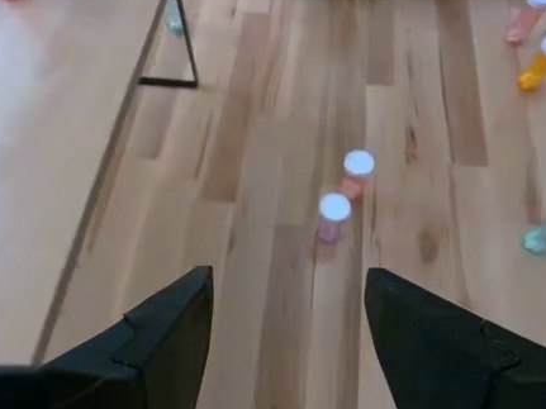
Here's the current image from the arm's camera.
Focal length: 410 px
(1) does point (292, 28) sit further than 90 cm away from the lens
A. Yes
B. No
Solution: B
